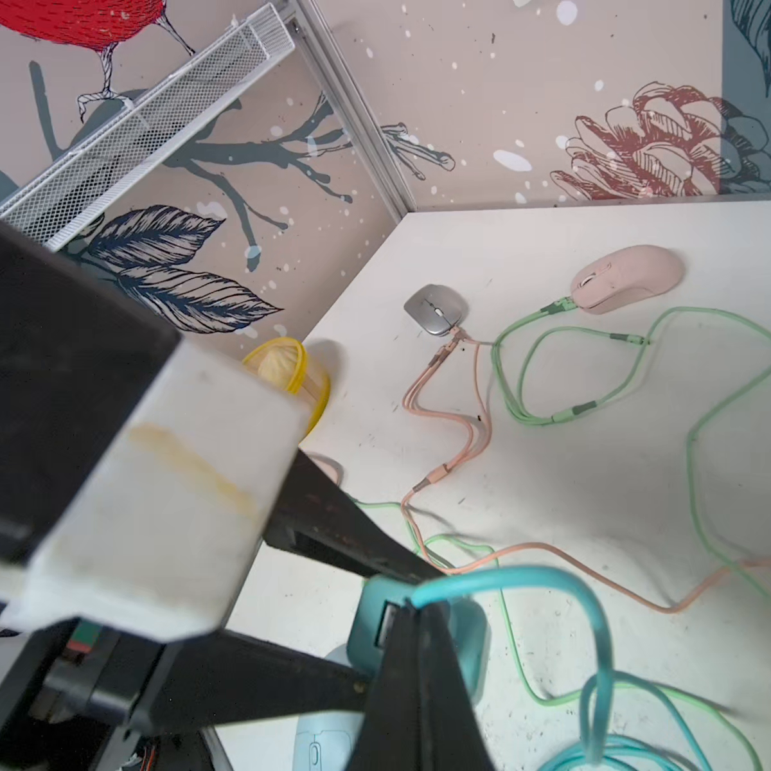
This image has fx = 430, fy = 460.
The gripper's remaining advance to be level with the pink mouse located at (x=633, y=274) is 15.0 in.
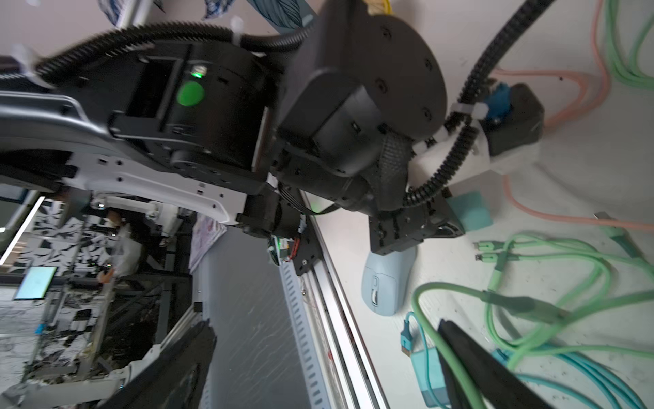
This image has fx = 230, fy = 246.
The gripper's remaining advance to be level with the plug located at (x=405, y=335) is 4.5 in.
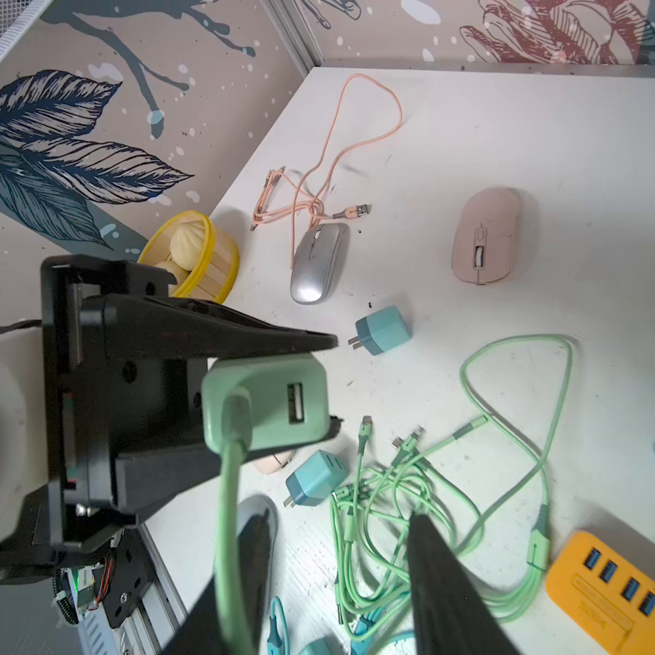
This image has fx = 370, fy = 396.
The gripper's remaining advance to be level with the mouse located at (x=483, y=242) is 11.5 in.
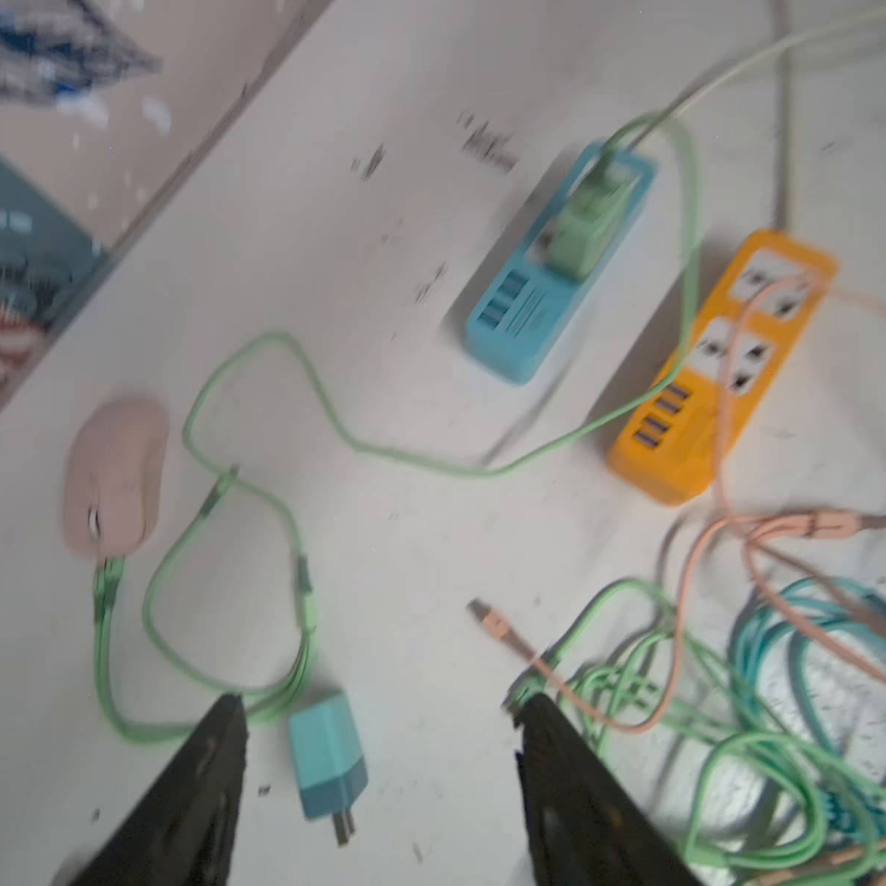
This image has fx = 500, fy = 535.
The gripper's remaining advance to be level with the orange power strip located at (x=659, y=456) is 6.7 in.
